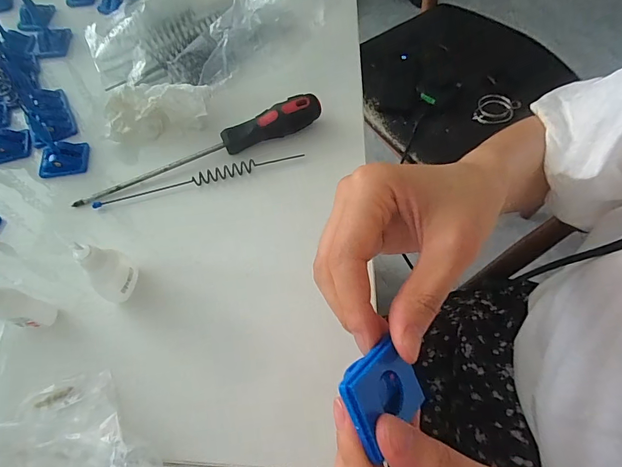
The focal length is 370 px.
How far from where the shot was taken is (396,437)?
144mm

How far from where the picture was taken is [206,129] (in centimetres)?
36.8

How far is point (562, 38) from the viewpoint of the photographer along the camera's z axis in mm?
1376

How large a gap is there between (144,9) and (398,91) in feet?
1.908

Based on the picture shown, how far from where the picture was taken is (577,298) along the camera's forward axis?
27.8 cm

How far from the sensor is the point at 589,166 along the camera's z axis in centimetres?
26.4

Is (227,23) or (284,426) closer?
(284,426)

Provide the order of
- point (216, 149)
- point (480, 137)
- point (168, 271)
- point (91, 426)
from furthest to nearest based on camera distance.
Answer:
point (480, 137) > point (216, 149) > point (168, 271) > point (91, 426)

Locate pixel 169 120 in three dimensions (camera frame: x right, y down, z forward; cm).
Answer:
(-13.8, -11.0, 35.3)

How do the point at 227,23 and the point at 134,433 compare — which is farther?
the point at 227,23

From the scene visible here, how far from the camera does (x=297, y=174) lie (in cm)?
34.5

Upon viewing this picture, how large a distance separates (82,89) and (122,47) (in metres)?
0.093

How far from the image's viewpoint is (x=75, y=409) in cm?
23.9

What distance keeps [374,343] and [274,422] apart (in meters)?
0.131

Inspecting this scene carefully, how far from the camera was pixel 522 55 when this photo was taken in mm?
832

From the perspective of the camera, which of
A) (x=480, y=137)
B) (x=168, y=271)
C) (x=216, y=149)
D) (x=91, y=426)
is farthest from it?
(x=480, y=137)

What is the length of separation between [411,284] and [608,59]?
1486 millimetres

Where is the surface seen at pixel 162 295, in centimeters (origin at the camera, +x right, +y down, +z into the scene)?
(-12.0, 4.9, 29.1)

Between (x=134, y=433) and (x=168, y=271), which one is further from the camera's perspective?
(x=168, y=271)

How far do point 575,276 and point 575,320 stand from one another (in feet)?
0.111

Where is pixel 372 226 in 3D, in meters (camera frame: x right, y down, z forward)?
(0.028, -0.003, 0.177)

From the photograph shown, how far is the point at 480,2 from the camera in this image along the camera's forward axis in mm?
1580

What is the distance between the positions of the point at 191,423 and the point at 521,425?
300mm
